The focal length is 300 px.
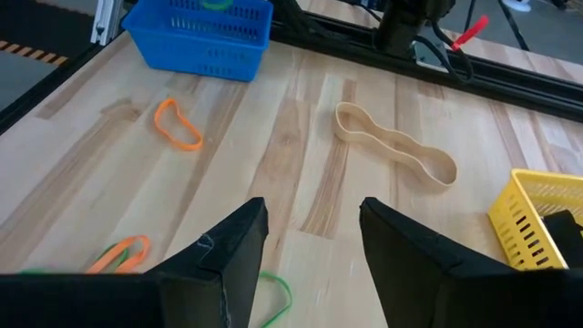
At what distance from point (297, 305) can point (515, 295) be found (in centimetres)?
19.9

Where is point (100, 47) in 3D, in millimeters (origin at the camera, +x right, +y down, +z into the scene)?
(-237, -142, 366)

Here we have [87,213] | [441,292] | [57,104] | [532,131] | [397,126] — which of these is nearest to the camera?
[441,292]

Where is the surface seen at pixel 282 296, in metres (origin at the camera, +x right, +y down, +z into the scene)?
(-0.006, 0.102, 0.223)

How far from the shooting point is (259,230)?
90mm

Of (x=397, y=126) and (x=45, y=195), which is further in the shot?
(x=397, y=126)

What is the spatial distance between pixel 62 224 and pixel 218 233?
225 millimetres

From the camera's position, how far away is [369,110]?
1.224 ft

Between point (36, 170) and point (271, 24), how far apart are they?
0.335 metres

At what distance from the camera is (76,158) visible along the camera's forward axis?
26.7 centimetres

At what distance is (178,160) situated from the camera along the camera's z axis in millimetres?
283

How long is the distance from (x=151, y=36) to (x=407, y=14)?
0.311 m

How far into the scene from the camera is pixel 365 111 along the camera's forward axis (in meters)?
0.353

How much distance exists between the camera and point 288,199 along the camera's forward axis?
27.6cm

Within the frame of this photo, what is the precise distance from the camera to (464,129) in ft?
1.240

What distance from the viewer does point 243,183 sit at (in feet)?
0.913

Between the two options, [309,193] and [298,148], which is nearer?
[309,193]
